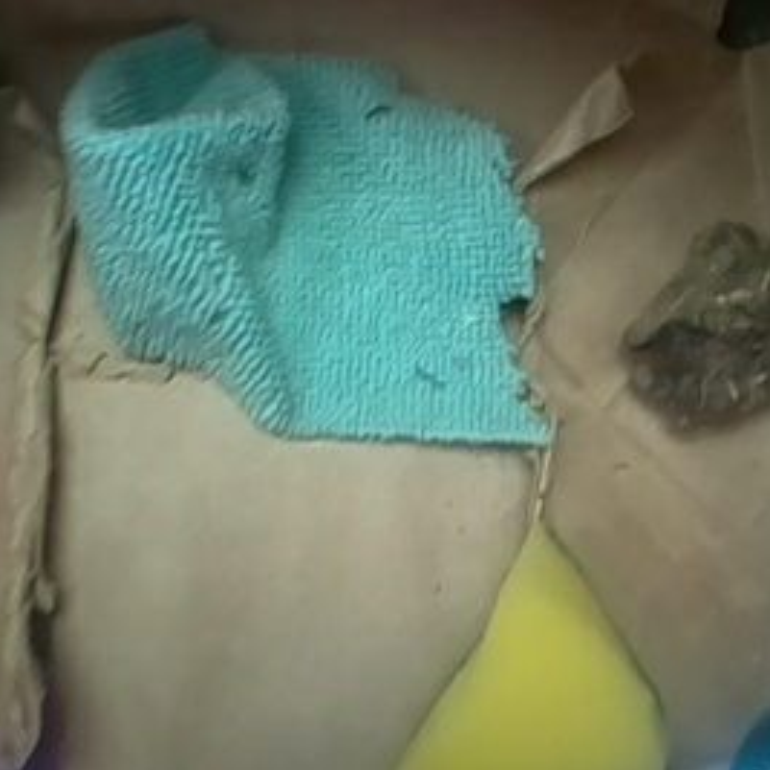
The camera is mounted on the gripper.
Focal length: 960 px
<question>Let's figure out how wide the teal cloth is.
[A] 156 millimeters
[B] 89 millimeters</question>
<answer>[B] 89 millimeters</answer>
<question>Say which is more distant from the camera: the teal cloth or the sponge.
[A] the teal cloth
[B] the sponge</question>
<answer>[A] the teal cloth</answer>
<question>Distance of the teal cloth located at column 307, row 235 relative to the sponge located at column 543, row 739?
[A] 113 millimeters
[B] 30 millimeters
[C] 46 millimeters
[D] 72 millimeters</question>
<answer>[A] 113 millimeters</answer>
